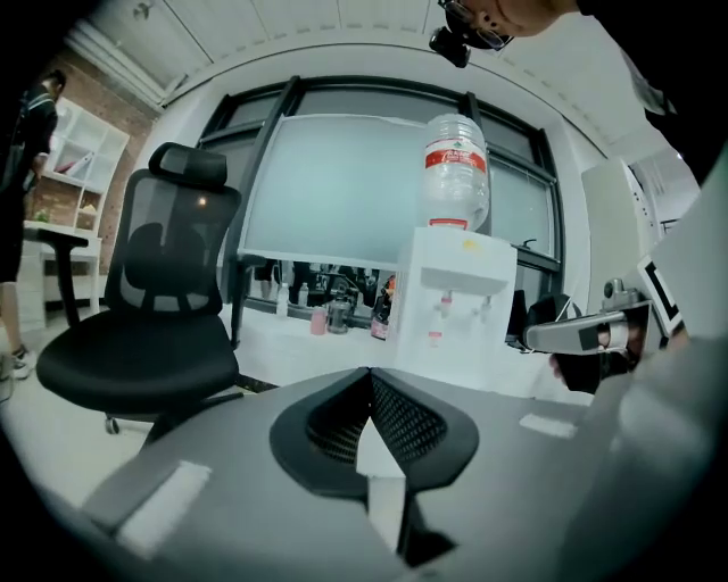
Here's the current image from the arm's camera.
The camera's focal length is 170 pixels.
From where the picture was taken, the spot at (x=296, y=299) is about 114 cm away.
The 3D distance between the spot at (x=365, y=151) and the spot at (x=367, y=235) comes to 64 cm.
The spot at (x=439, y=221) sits 45 cm from the camera.
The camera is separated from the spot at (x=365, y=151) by 103 cm.
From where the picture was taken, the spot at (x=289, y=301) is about 113 cm away.
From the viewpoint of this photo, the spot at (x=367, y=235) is 107 cm away.
